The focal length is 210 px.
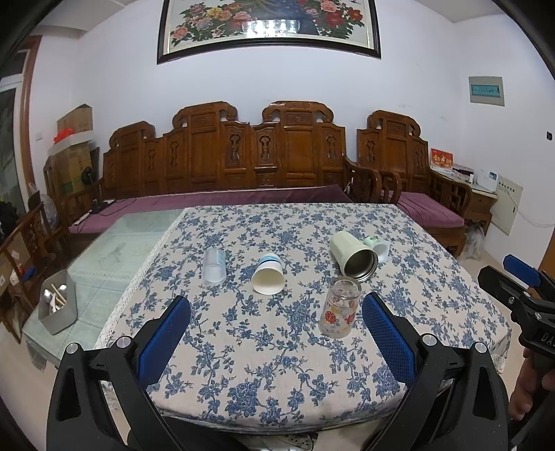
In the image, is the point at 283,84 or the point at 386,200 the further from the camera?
the point at 283,84

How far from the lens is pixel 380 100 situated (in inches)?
51.25

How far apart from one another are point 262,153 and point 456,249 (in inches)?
62.52

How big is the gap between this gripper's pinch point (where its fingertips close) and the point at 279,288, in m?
0.323

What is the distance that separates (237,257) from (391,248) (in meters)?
0.468

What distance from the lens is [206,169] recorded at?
1.473 m

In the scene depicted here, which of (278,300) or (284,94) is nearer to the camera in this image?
(278,300)

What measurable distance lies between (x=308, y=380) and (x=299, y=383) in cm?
1.6

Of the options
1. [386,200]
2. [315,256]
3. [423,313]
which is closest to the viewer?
[423,313]

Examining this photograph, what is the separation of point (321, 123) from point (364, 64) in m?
0.677

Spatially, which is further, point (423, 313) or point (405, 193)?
point (405, 193)

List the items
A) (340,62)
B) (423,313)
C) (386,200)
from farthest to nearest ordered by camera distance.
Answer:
(340,62)
(386,200)
(423,313)

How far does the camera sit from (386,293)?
0.436 m

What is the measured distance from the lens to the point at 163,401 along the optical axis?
221 millimetres

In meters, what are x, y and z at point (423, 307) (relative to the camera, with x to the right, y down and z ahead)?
(0.333, 0.164, 0.381)

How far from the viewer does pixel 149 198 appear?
1.438 metres

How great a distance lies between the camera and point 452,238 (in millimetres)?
1062

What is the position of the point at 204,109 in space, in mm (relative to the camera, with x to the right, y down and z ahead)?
(-543, -946, 1323)

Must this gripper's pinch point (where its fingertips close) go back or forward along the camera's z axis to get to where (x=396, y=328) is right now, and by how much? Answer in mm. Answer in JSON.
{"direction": "back", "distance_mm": 56}

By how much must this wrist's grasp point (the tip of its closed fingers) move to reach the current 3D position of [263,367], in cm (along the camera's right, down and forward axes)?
(-2.2, 17.9, 16.9)

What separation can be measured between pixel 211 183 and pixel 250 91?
758 mm

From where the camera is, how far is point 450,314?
344 mm

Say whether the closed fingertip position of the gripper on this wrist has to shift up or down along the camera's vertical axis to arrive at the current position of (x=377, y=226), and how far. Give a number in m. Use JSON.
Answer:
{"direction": "up", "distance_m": 0.068}

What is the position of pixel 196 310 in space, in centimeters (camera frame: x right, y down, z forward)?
(-16.8, 15.5, 40.4)

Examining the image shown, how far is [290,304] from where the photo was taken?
427mm

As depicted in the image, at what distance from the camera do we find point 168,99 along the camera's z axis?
1278mm

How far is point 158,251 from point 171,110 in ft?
4.444
